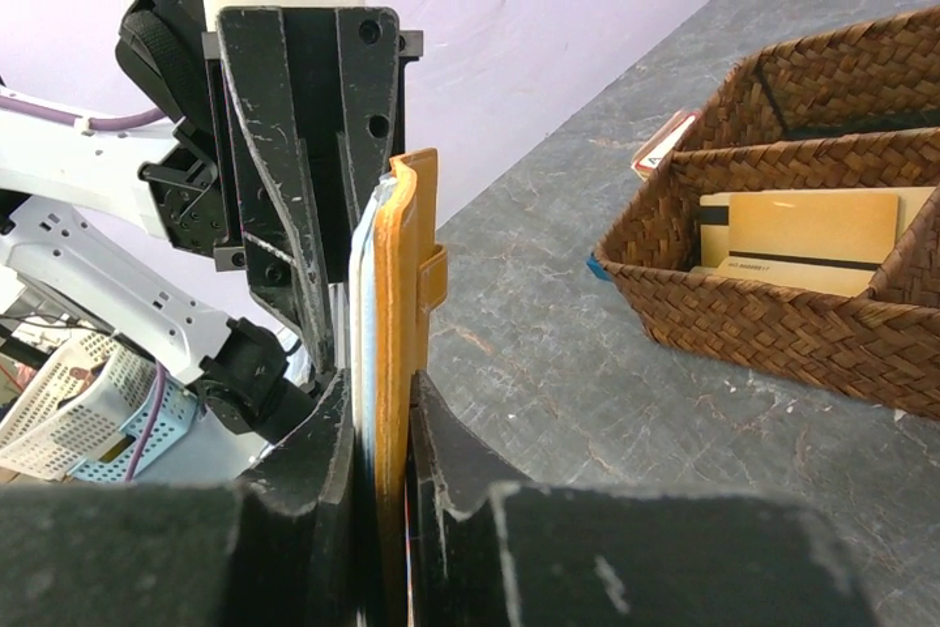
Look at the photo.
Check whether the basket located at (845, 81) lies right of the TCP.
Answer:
yes
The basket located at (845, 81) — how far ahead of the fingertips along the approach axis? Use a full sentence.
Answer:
The approach depth from the fingertips to the basket located at (845, 81) is about 0.247 meters.
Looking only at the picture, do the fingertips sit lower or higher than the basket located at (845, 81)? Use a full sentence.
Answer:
The fingertips are lower in the picture.
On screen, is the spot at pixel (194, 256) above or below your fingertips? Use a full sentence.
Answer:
In the photo, the spot at pixel (194, 256) is above the fingertips.
